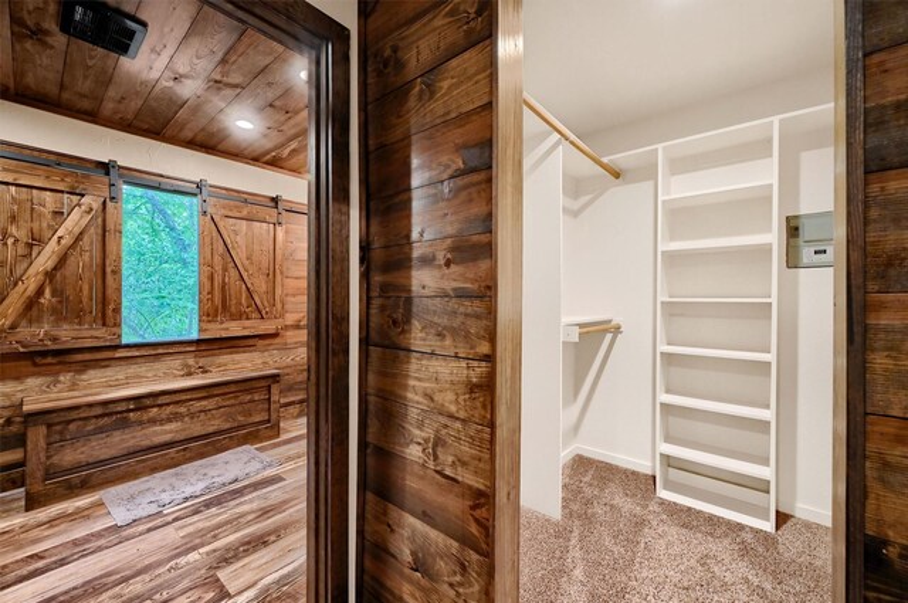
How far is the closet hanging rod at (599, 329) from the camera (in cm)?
263.7
